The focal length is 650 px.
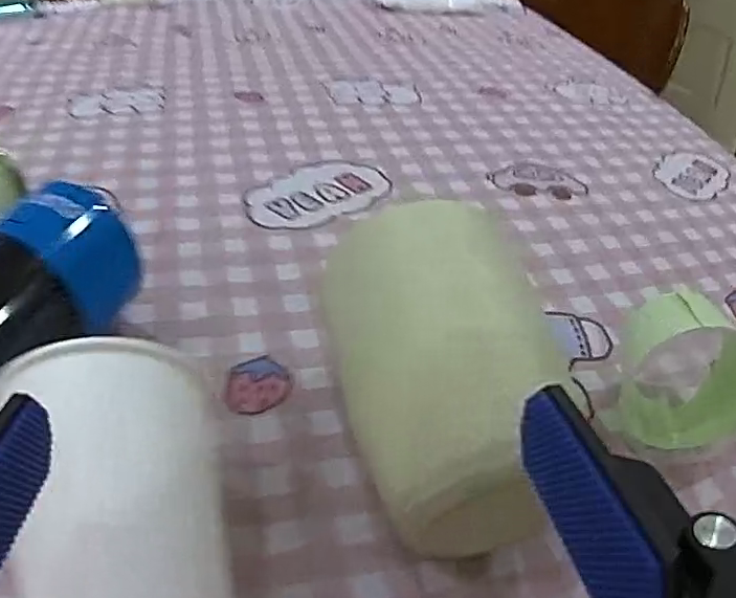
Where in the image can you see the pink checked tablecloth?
(279, 109)

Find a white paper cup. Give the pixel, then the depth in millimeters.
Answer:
(121,517), 146 millimeters

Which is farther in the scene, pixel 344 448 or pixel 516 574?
pixel 344 448

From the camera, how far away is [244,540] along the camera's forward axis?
8.09 inches

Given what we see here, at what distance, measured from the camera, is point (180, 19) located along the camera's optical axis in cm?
65.2

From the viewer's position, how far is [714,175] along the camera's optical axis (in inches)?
18.42

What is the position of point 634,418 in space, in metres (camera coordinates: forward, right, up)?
(0.247, 0.110, -0.051)

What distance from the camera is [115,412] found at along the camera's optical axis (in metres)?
0.163

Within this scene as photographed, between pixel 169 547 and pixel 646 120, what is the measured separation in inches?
21.48

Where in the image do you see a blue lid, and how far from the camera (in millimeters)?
(89,249), 228 millimeters

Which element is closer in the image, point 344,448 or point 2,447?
point 2,447

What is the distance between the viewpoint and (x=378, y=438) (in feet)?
0.638

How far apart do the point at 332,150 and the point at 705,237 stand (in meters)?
0.263

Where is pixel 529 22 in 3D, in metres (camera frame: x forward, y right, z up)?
(0.763, 0.217, 0.348)

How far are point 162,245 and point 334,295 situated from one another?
136 millimetres

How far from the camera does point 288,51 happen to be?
0.584 m

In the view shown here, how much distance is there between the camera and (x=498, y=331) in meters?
0.196

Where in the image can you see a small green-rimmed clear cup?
[692, 381]

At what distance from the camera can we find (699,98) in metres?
2.159

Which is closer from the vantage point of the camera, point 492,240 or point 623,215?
point 492,240

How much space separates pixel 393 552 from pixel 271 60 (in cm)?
47.8

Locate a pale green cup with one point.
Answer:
[436, 371]
